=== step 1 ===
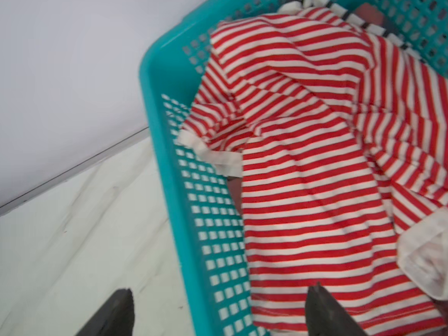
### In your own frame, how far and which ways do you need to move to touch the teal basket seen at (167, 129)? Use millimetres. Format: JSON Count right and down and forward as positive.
{"right_mm": -47, "down_mm": -1, "forward_mm": 159}

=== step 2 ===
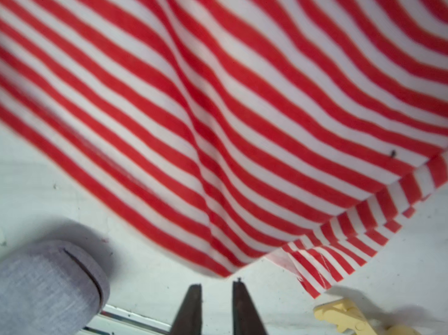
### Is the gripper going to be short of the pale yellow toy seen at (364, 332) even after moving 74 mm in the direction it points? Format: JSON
{"value": false}

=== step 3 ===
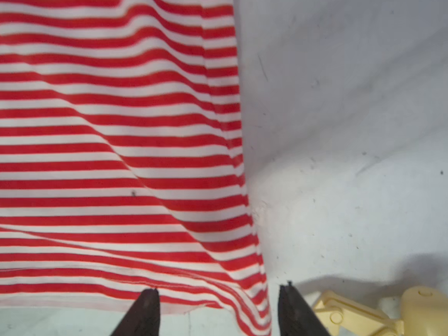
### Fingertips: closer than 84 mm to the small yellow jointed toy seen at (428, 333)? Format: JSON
{"value": false}

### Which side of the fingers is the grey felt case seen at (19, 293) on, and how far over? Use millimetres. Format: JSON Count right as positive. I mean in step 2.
{"right_mm": -119}

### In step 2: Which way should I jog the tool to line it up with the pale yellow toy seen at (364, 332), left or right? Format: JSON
{"value": "right"}

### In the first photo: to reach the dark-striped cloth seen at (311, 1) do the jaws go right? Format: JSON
{"value": true}

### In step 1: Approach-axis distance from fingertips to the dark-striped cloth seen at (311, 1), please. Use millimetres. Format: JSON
{"value_mm": 200}

